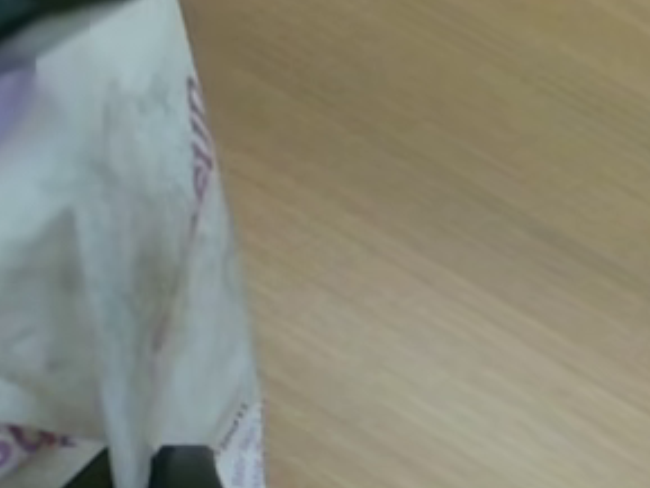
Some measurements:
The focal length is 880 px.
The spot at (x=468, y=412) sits 7 inches from the camera.
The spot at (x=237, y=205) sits 7 inches from the camera.
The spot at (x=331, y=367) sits 7 inches from the camera.
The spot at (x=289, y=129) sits 8 inches from the camera.
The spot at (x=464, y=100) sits 9 inches from the camera.
